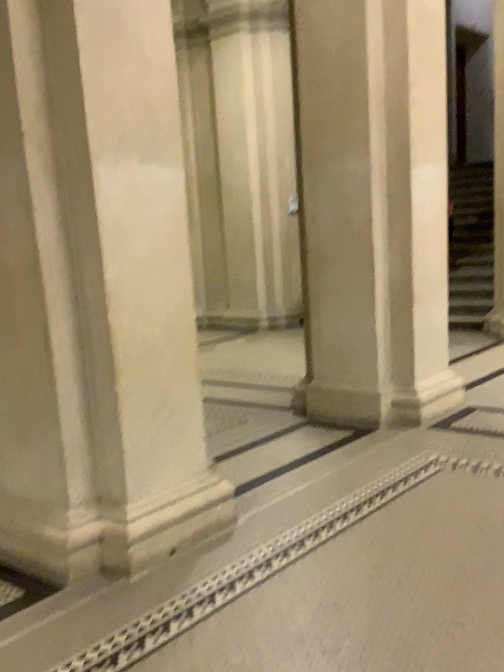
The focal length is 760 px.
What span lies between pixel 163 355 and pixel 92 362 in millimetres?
349

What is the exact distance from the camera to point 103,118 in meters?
3.17

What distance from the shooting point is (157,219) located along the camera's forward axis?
3.33 m

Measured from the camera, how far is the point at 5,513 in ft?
11.2

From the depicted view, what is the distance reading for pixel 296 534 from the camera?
141 inches

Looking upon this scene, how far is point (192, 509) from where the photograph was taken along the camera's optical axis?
3.55m

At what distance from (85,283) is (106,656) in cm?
148

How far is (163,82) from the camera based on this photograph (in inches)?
130

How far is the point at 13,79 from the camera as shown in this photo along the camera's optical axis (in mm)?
2972

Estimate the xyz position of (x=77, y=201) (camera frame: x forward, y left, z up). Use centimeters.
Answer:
(313, 71, 55)

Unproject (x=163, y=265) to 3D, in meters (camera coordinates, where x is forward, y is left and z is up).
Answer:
(3.39, 0.39, 0.31)

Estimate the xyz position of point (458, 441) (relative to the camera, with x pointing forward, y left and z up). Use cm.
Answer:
(493, -134, -68)

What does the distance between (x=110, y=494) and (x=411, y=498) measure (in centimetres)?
162

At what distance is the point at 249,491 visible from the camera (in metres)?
4.21

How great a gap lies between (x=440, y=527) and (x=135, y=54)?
99.5 inches

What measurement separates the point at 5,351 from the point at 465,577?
214 centimetres

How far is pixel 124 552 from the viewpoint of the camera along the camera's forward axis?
10.6ft
